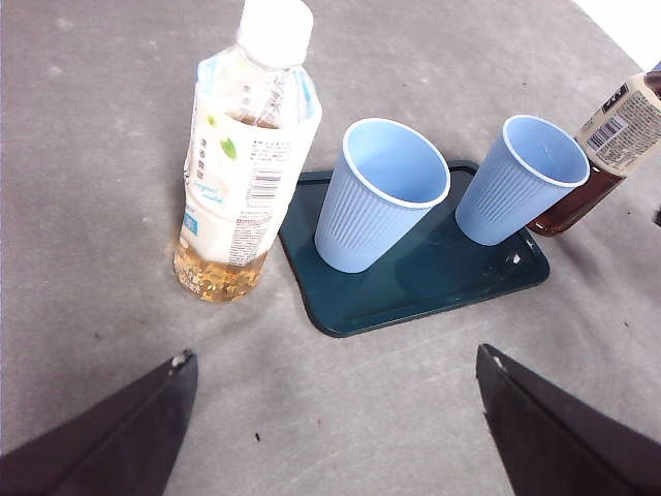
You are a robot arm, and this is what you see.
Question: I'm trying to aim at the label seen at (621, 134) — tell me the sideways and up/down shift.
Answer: 24.5cm to the right, 2.0cm up

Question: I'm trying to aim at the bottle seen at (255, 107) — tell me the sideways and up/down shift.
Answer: 3.9cm to the left, 5.6cm up

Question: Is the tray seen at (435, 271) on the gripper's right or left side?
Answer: right

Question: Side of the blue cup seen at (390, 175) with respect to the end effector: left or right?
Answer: right

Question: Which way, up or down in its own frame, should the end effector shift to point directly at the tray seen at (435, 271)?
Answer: down

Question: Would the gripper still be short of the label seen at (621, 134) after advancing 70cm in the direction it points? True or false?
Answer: false

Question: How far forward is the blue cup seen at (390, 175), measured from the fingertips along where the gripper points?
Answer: 27.0cm

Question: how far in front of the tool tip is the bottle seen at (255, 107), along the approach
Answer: 12.2cm

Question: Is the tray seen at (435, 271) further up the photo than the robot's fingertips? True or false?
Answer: true

